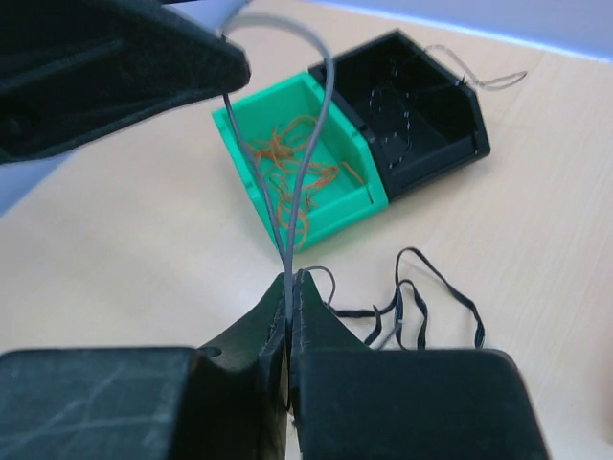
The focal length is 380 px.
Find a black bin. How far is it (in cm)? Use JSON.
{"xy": [416, 112], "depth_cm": 44.9}
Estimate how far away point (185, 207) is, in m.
0.460
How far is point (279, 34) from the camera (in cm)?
62.1
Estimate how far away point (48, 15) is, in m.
0.102
